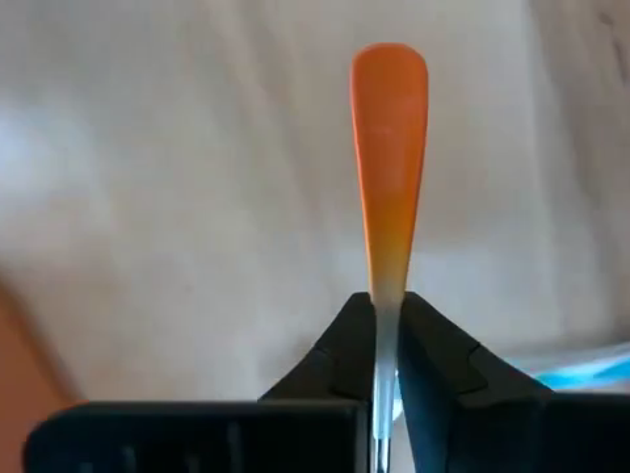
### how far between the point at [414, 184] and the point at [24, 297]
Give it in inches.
About 6.5 in, straight-line.

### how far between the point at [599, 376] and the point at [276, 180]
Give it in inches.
About 4.7 in, straight-line.

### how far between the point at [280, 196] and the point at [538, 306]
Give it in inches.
About 3.5 in, straight-line.

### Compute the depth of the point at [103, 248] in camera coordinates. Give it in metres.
Maybe 0.160 m.

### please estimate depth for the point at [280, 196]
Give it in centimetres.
Around 13.6 cm.

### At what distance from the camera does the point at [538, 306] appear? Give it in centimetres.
The camera is 12.7 cm from the point at [538, 306].

